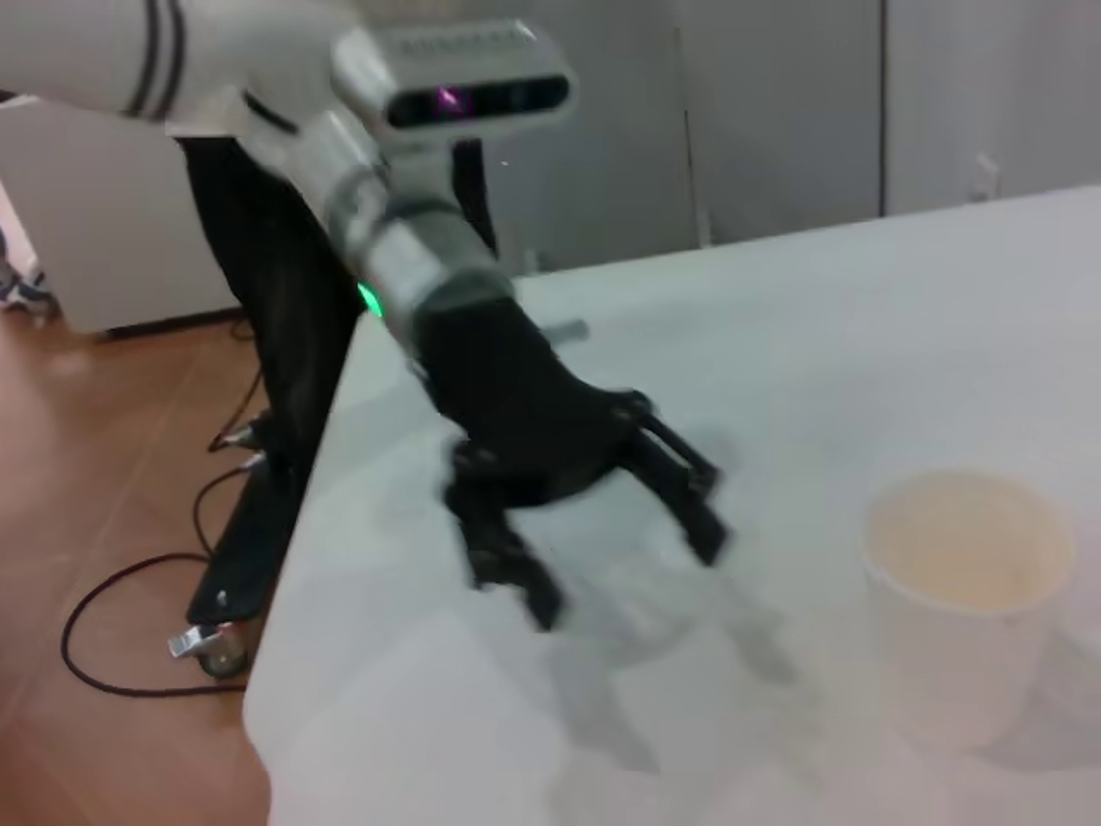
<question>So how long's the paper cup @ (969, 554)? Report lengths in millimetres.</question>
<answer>102 mm</answer>
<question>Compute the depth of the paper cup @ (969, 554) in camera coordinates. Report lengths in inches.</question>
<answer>15.7 in</answer>
